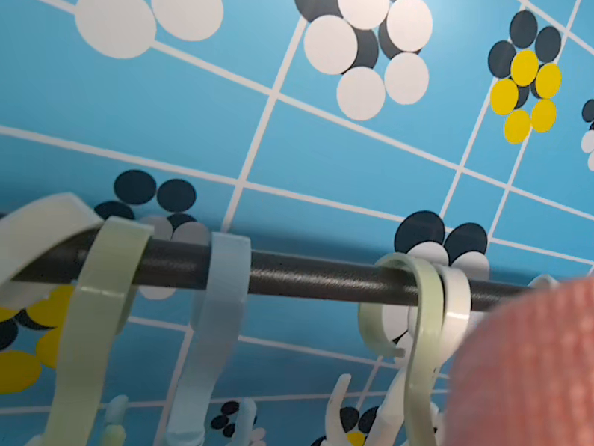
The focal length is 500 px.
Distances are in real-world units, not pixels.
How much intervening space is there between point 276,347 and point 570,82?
378 millimetres

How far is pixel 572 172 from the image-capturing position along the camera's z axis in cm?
49.8

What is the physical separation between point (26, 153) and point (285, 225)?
0.554 ft

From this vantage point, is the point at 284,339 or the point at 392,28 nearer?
the point at 392,28

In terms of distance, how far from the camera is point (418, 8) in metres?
0.404

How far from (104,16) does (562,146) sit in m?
0.407

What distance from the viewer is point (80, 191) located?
1.343 feet

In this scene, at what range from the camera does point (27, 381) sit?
0.452 meters

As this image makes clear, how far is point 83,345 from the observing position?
19.3cm

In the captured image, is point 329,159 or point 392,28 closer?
point 392,28

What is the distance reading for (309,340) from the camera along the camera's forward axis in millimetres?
504

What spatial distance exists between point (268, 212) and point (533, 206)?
277 mm

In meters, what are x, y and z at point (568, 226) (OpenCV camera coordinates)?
(0.310, 0.004, 0.525)

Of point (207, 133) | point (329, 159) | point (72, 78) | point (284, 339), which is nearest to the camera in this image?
point (72, 78)

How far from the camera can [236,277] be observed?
0.643 ft

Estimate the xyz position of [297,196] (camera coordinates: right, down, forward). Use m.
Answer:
(0.004, -0.022, 0.444)

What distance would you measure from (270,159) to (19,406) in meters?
0.243

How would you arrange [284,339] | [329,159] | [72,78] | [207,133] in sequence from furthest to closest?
[284,339] → [329,159] → [207,133] → [72,78]

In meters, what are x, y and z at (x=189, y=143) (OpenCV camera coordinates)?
(-0.070, -0.055, 0.411)

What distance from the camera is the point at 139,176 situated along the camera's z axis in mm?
413

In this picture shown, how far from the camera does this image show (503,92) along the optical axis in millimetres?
446

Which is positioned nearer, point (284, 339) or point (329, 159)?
point (329, 159)

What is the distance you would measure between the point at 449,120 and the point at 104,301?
34.2cm
